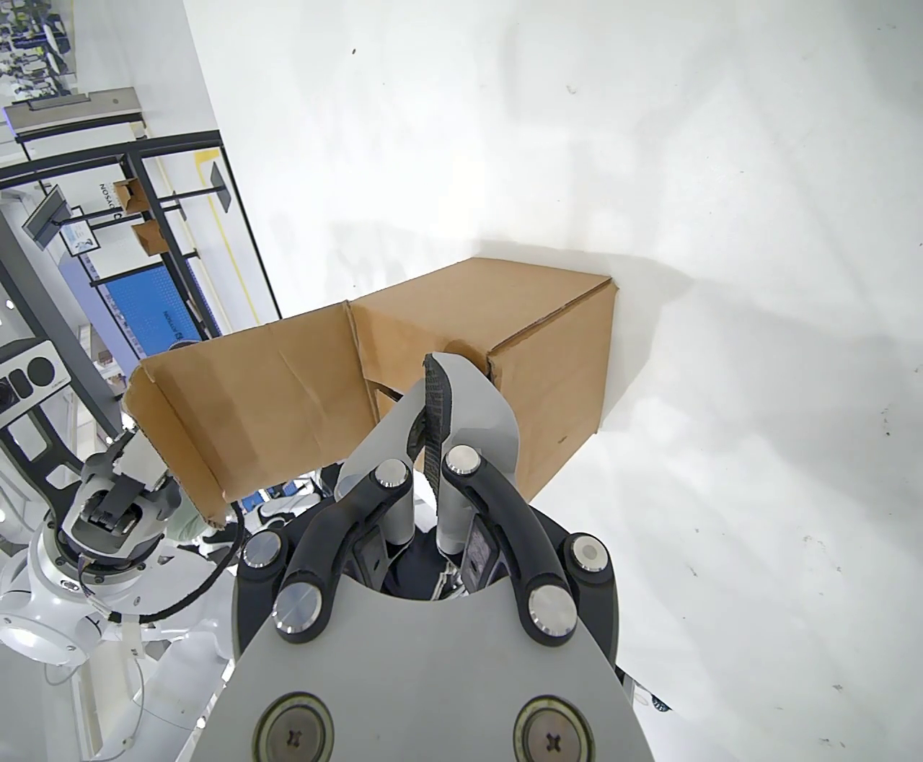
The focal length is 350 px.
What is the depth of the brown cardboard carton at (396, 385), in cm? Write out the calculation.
True size ≈ 19.7 cm
Edges: (126, 405), (605, 371)
Size in the image = √((605 − 126)² + (405 − 371)²) = 480 px
Depth = focal length × true size ÷ size in the image = 350 × 19.7 ÷ 480 = 14.4 cm
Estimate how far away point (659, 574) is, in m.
0.20
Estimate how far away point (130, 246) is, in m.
3.51
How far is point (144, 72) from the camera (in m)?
2.53
